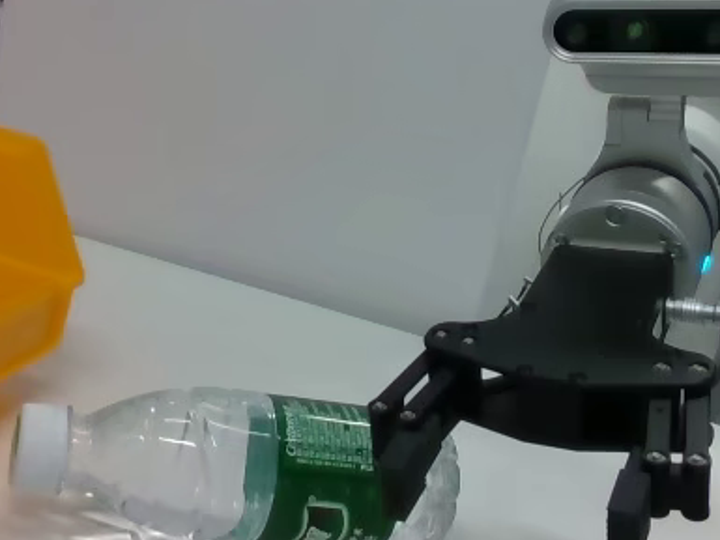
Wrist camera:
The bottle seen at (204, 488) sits 43 cm from the camera.
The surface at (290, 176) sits 83 cm from the camera.
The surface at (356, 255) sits 83 cm from the camera.
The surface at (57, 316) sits 53 cm from the camera.
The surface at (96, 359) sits 61 cm from the camera.
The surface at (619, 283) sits 41 cm from the camera.
